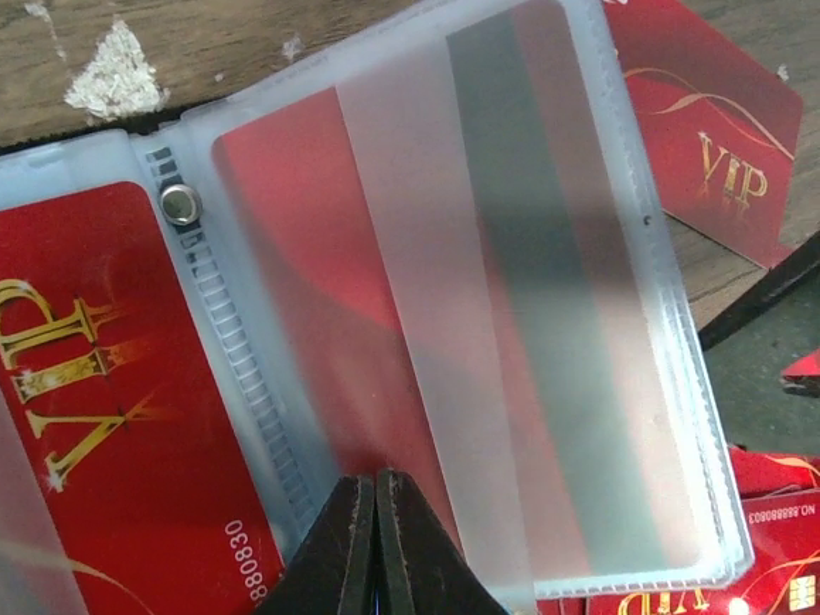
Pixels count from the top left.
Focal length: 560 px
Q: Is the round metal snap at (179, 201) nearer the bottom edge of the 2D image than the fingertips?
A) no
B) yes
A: A)
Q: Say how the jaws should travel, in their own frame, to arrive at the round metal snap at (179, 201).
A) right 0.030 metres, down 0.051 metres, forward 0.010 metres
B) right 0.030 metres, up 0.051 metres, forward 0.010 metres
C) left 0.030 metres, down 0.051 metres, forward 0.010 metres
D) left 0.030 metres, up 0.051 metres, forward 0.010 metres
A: D)
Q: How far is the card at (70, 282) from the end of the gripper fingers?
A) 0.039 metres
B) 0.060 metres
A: B)
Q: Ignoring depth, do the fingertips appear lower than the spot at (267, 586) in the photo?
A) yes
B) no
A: B)
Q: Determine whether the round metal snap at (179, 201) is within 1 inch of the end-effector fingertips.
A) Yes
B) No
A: B)
